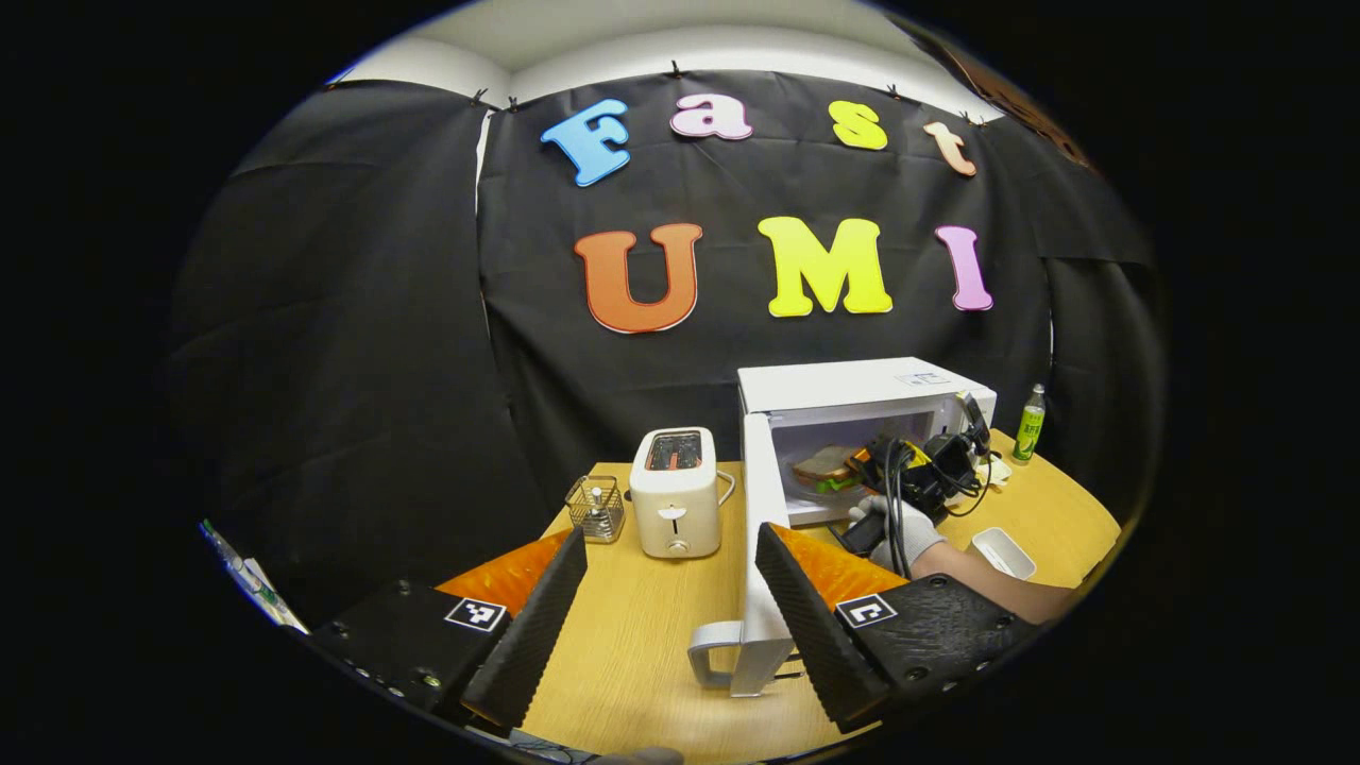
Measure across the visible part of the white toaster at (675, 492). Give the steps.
Actual size ~ 11.2 cm
Edges: (630, 495), (717, 491)
Size in the image = sqrt((717 - 630)**2 + (495 - 491)**2) = 87 px
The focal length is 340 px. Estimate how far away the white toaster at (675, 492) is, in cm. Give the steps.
Depth = focal length * actual size / size in the image = 340 * 11.2 / 87 = 43.8 cm
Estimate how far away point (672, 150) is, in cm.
67.4
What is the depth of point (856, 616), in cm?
6.2
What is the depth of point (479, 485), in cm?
67.9
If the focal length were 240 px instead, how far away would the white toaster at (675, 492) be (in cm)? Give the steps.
Depth = focal length * actual size / size in the image = 240 * 11.2 / 87 = 30.9 cm
